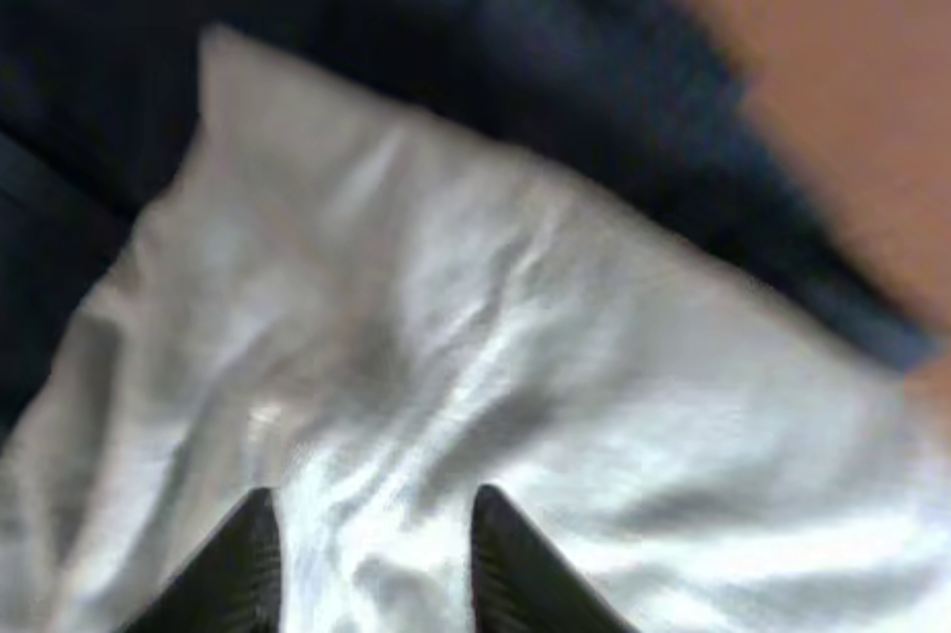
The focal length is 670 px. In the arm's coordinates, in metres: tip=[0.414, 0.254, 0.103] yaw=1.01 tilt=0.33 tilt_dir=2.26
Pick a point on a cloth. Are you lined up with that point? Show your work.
Cloth: at (390, 324)
Spot straight below the gripper: (341, 353)
Gap right in the picture ≈ 0.014 m
Gap up in the picture ≈ 0.008 m
Picture right, in the arm's axes = (cos(yaw), sin(yaw)) = (cos(1.01), sin(1.01)) = (0.532, 0.847)
Picture up, in the arm's axes = (-sin(yaw), cos(yaw)) = (-0.847, 0.532)
Move = gap right × picture right + gap up × picture up = 0.014 × (0.532, 0.847) + 0.008 × (-0.847, 0.532) = (0.001, 0.016) m
New position = tip + move = (0.414, 0.254) + (0.001, 0.016) = (0.415, 0.270) m
Length of the move = √(0.001² + 0.016²) = 0.016 m
Lined up (within 0.02 m)? 0.016 < 0.02, so yes
